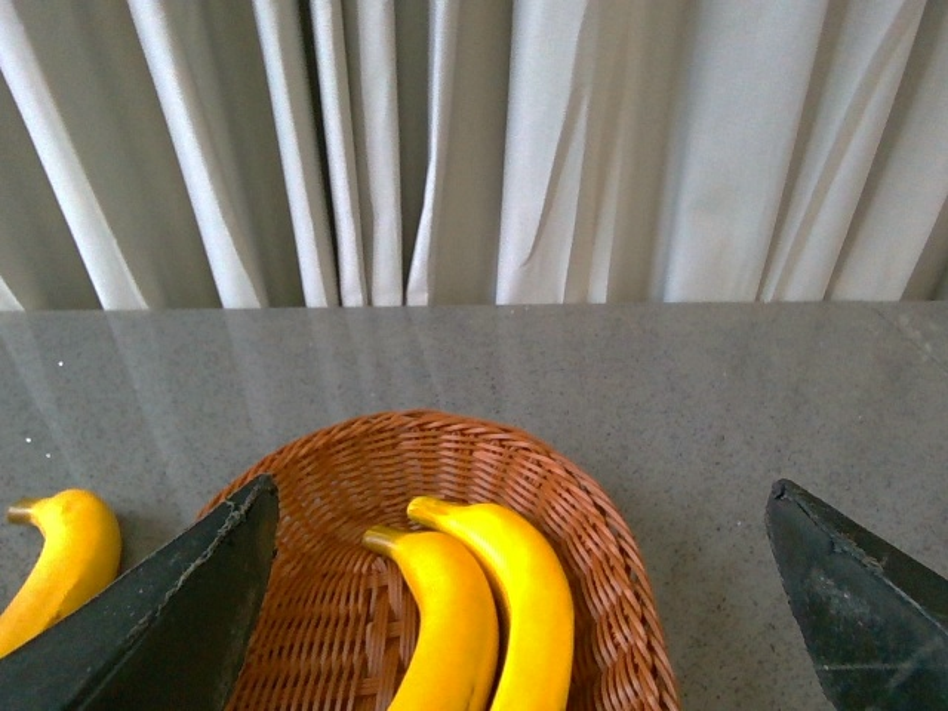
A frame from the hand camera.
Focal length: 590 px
The gripper backs away from the wicker basket near (336, 628) by moving to the right.
With the camera unmoved, the horizontal direction the banana near (77, 563) must move in to be centred is right.
